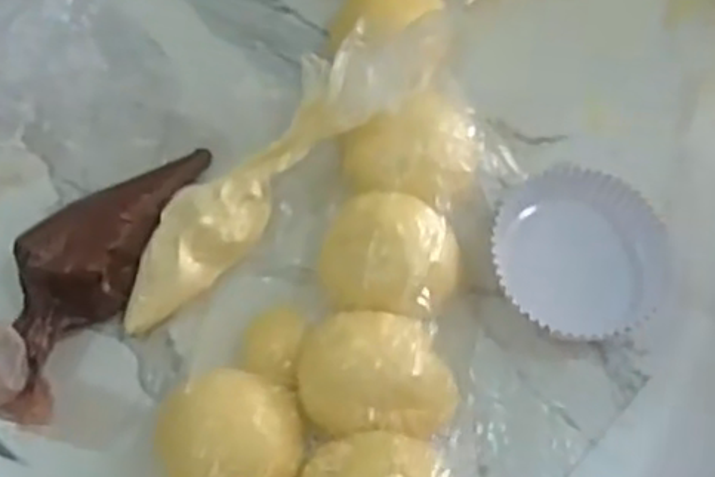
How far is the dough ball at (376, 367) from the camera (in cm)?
50.6
